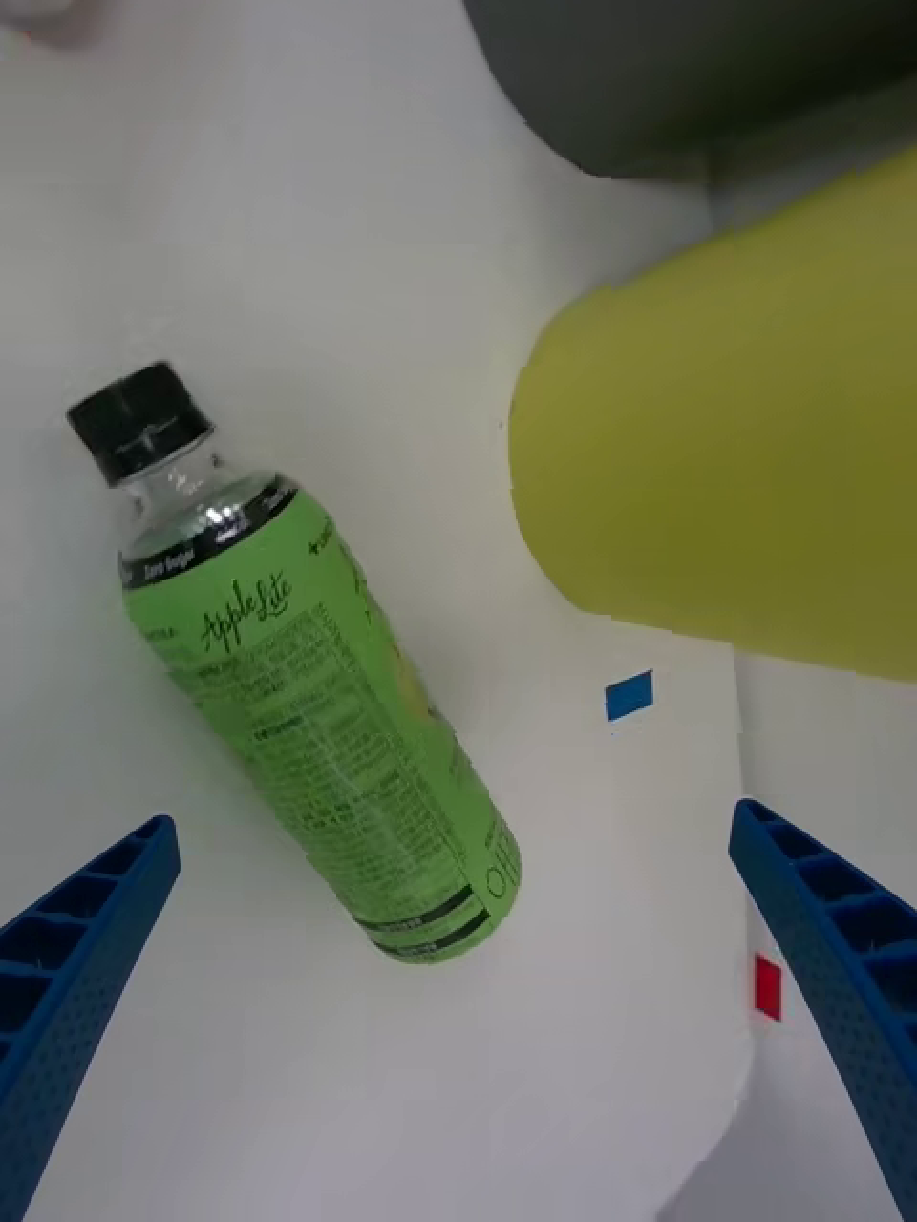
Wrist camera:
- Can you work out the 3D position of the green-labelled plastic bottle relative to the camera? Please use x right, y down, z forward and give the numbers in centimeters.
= (-3.9, 3.2, 20.8)
